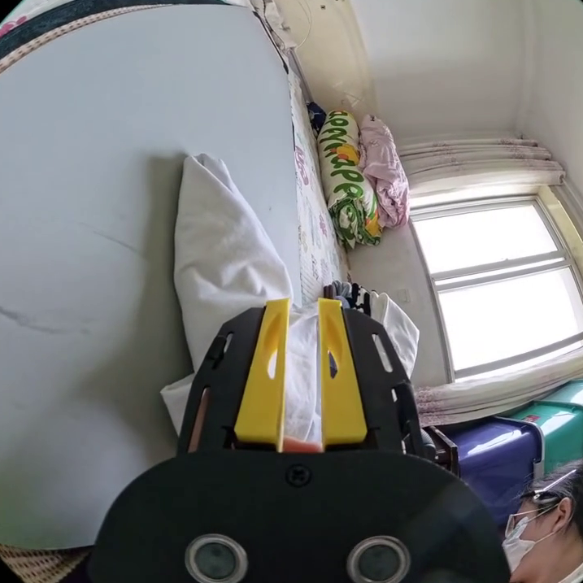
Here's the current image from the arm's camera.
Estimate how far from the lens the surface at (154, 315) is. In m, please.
0.17

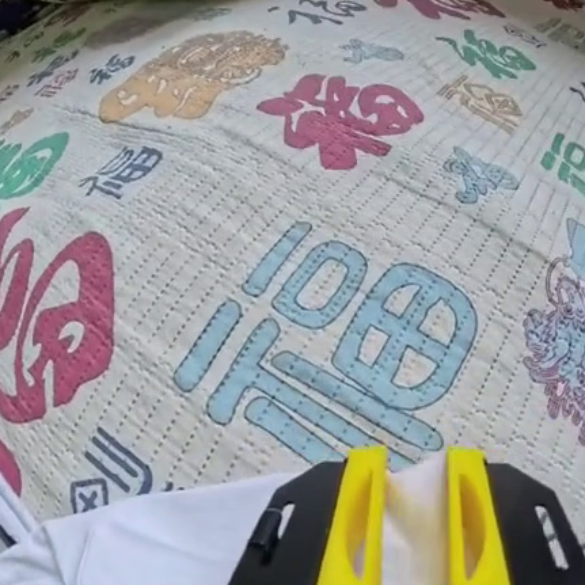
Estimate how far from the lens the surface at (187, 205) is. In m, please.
0.37

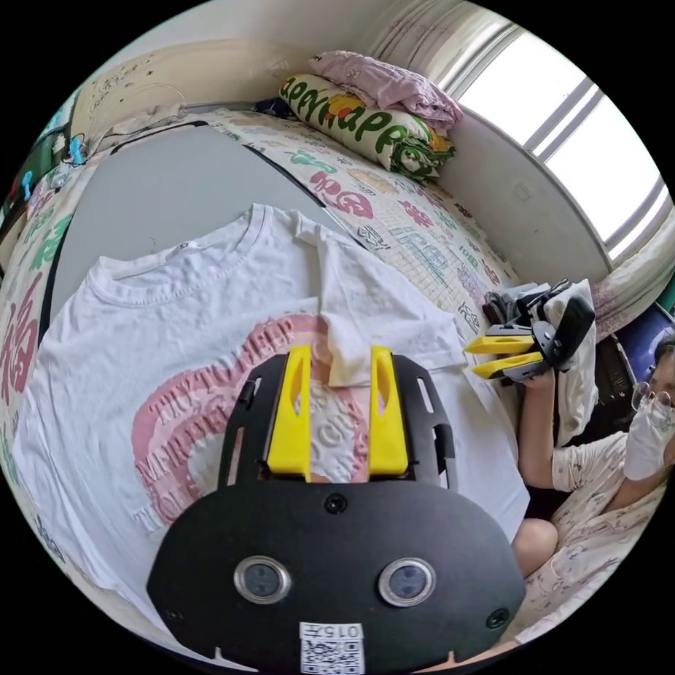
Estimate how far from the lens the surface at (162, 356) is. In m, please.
0.18

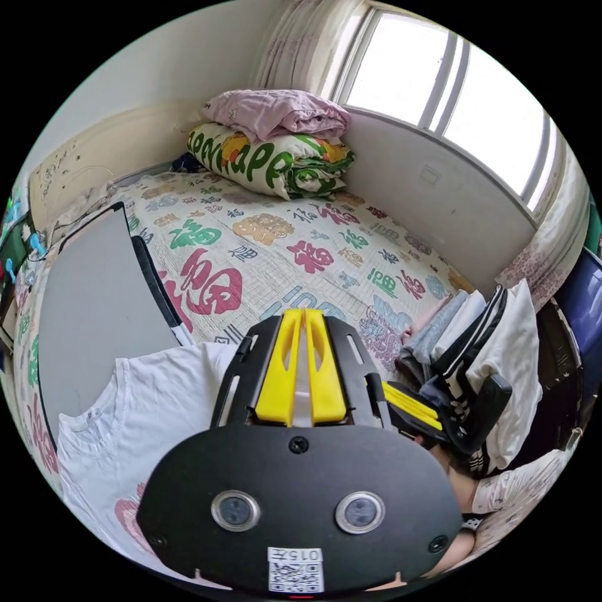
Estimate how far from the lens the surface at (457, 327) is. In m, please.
0.35

